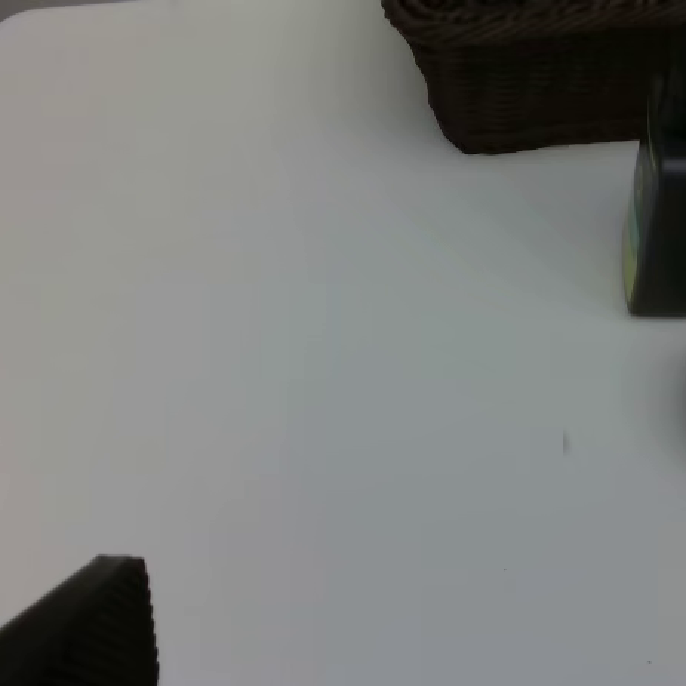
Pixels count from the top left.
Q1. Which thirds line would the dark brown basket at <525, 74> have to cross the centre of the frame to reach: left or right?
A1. left

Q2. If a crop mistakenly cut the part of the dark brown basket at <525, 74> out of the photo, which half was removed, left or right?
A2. right

